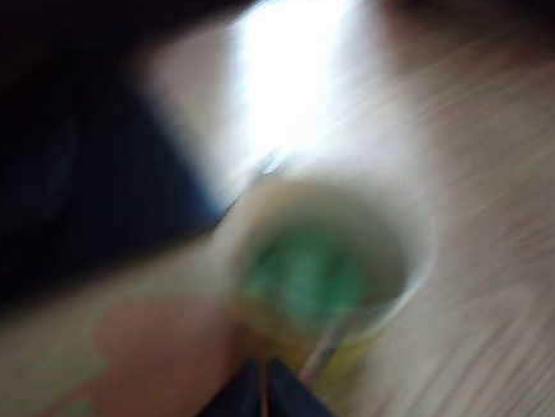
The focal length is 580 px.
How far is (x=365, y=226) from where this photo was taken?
27.4cm

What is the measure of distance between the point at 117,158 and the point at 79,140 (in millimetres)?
27

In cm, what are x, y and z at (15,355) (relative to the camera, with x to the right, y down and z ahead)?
(-12.9, 7.3, 27.4)

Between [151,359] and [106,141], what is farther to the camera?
[106,141]

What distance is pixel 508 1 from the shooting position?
490mm

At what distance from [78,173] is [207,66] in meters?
0.131

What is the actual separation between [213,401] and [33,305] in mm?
217

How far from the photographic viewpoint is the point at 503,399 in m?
0.286

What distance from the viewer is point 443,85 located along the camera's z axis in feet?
1.386

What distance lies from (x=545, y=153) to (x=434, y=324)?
0.156 metres

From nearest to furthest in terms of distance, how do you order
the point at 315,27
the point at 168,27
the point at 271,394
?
the point at 271,394, the point at 168,27, the point at 315,27

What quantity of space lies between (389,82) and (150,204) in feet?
0.644

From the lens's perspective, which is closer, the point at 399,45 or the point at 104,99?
the point at 104,99

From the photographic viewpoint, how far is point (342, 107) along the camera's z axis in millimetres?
401

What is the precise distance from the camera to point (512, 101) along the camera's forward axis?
1.375ft

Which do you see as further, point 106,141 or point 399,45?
point 399,45

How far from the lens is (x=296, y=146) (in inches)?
14.79

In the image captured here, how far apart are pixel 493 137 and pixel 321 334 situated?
234 mm

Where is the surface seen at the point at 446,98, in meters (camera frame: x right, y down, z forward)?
(0.115, -0.075, 0.415)

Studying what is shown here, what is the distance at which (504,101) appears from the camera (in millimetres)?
419

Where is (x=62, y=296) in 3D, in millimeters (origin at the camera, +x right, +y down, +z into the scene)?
(-113, 46, 295)

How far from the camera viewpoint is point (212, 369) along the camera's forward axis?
0.917 feet

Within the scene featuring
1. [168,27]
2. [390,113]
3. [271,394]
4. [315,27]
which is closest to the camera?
[271,394]
